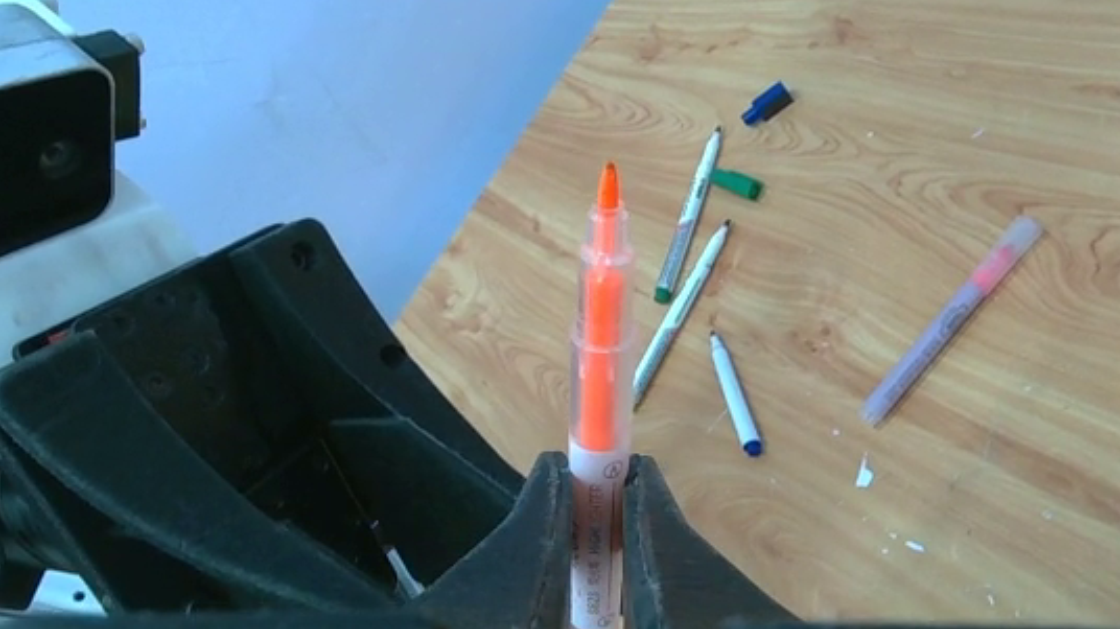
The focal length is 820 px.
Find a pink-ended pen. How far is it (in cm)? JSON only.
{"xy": [1024, 233], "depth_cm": 37.3}
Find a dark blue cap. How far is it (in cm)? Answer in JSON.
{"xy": [774, 99], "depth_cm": 52.0}
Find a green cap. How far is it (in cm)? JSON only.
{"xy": [728, 180], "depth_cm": 51.9}
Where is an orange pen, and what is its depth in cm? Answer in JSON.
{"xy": [602, 333], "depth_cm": 11.6}
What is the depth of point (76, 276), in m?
0.178
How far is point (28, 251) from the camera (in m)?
0.171
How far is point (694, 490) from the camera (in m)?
0.441
